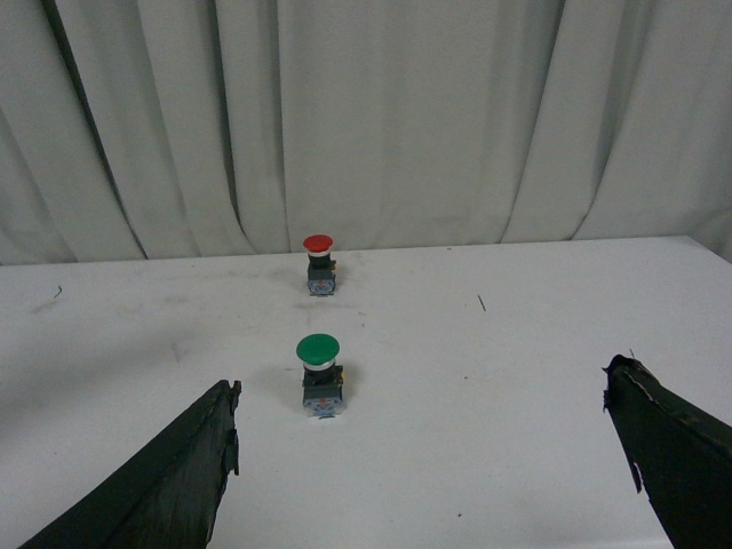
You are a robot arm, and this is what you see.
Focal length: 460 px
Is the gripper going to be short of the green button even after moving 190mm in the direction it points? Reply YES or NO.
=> YES
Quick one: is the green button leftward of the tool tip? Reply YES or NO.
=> YES
